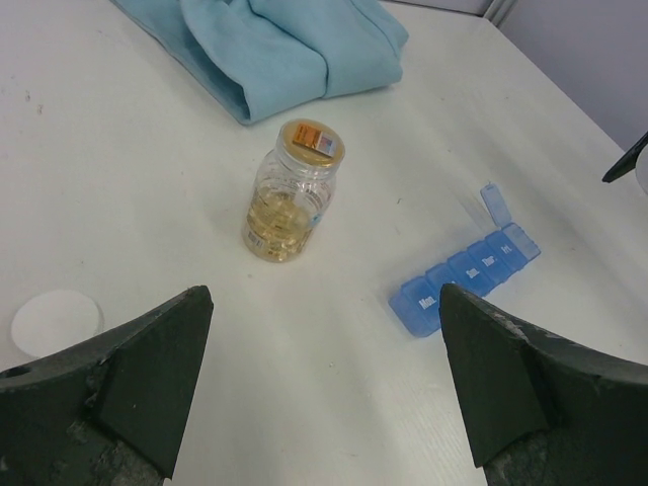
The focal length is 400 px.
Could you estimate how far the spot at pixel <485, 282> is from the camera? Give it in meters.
0.313
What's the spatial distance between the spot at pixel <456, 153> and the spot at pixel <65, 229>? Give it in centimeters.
38.5
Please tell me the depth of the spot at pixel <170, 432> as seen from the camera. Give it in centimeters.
11.0
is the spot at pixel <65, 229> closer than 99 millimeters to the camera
nope
